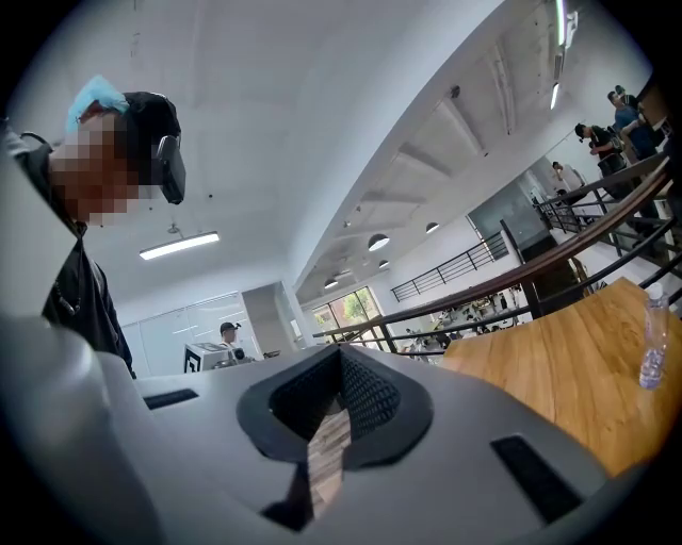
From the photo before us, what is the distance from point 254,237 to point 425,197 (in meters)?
5.533

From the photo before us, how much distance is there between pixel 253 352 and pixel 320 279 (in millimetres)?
3725

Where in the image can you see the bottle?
[653, 342]

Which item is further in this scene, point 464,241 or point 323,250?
point 464,241

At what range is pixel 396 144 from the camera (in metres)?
0.936

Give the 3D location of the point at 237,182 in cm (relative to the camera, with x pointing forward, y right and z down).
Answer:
(206.8, -164.5, -132.4)

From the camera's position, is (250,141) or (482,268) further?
(482,268)

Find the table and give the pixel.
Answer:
(575, 373)

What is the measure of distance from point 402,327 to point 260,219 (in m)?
6.117

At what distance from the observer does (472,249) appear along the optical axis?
4692mm

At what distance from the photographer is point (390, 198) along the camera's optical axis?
441.0 cm

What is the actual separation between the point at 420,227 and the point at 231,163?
624.7cm

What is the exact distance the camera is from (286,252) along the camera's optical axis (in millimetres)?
3200

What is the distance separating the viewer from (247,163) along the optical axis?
1.898 meters

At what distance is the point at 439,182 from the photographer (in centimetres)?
448.8

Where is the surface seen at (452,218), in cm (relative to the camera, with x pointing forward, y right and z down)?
(499.2, 390.0, -175.0)

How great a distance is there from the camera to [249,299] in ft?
9.933

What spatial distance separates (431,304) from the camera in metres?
1.032

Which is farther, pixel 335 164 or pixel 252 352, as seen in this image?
pixel 252 352
